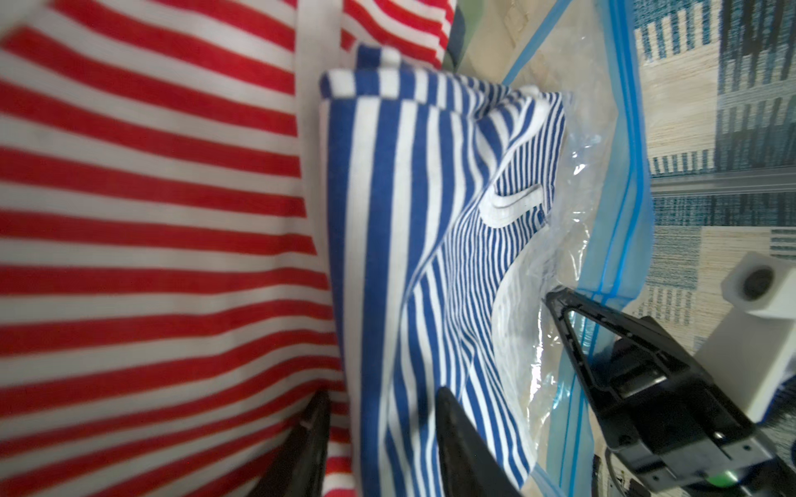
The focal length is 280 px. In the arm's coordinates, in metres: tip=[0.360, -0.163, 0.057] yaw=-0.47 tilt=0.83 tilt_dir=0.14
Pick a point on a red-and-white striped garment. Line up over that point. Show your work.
Red-and-white striped garment: pixel (147, 88)
Spot straight below the gripper: (385, 398)
Offset right in the picture: about -0.060 m
Offset up in the picture: about 0.081 m
Picture right, in the arm's axes = (cos(yaw), sin(yaw)) = (cos(-0.47), sin(-0.47)) = (0.892, -0.453)
Picture up, in the arm's axes = (-sin(yaw), cos(yaw)) = (0.453, 0.892)
Move = offset right * picture right + offset up * picture up = -0.060 * (0.892, -0.453) + 0.081 * (0.453, 0.892) = (-0.017, 0.099) m
Target = tip + move = (0.360, -0.163) + (-0.017, 0.099) = (0.343, -0.064) m
Length of the move = sqrt((-0.017)^2 + 0.099^2) = 0.100 m
Lined up already (within 0.02 m)? 0.100 >= 0.02, so no
